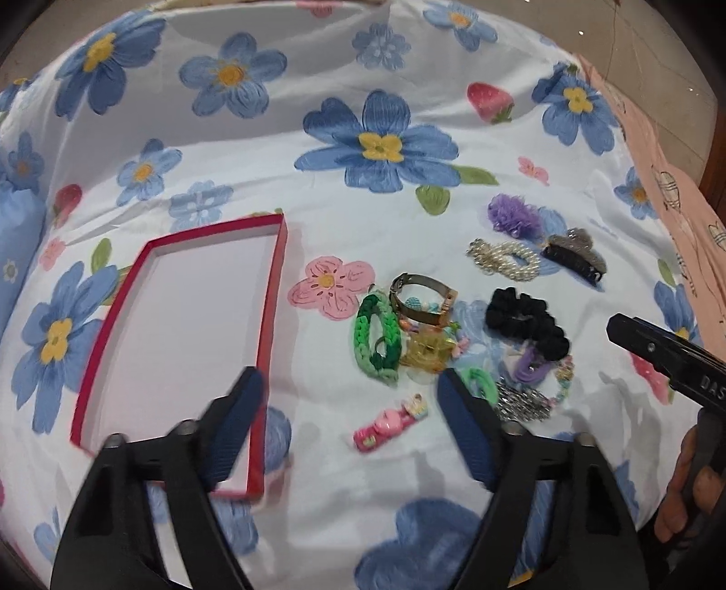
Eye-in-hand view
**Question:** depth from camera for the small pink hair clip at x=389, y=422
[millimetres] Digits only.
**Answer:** 179

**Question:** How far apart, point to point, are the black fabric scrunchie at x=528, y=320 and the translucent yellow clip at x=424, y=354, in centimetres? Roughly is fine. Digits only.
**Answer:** 10

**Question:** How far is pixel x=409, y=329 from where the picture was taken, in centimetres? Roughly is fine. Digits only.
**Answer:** 23

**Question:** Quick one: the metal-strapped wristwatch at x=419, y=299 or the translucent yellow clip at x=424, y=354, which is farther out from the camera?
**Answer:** metal-strapped wristwatch

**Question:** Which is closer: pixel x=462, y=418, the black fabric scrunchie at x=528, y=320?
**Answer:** pixel x=462, y=418

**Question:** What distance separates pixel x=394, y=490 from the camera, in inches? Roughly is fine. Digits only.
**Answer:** 6

